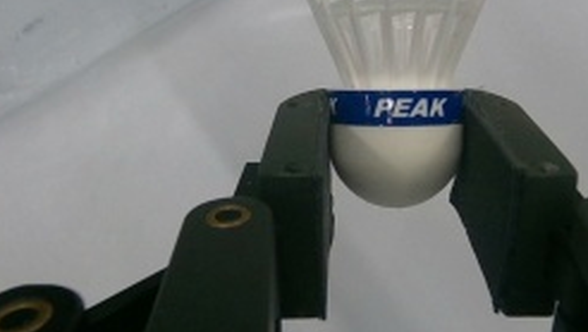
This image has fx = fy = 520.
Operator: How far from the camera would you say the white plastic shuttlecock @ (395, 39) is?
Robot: 9.3 cm
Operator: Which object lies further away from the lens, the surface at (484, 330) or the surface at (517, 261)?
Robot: the surface at (484, 330)
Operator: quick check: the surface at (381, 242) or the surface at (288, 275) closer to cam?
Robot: the surface at (288, 275)
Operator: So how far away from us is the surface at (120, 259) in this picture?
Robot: 21.8 cm
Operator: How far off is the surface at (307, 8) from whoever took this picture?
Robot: 24.7 cm
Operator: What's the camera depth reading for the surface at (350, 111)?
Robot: 9.7 cm
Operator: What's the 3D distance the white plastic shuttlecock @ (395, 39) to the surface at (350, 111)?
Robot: 1.6 cm
